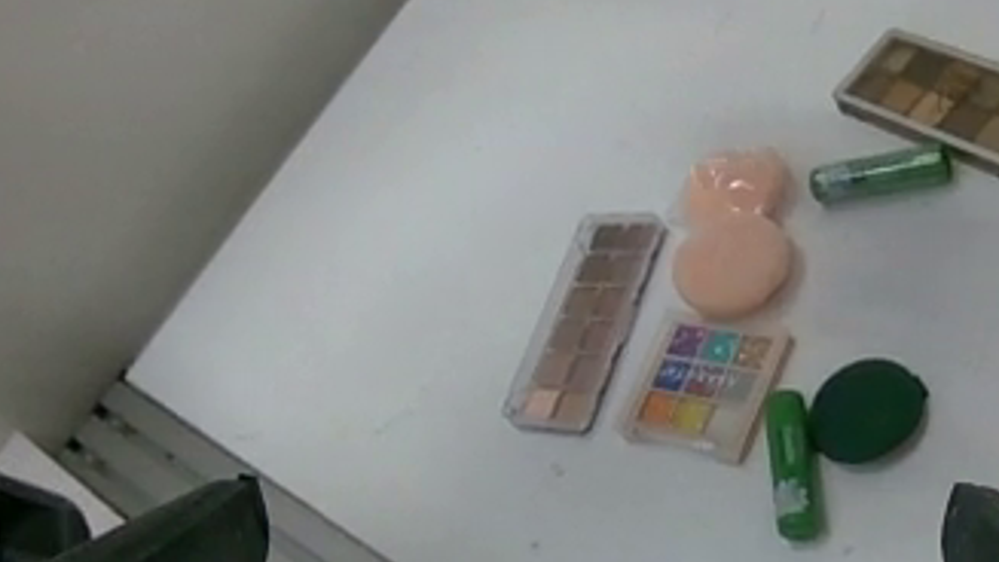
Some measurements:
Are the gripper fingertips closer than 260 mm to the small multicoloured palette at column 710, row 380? no
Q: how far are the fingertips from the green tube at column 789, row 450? 385 mm
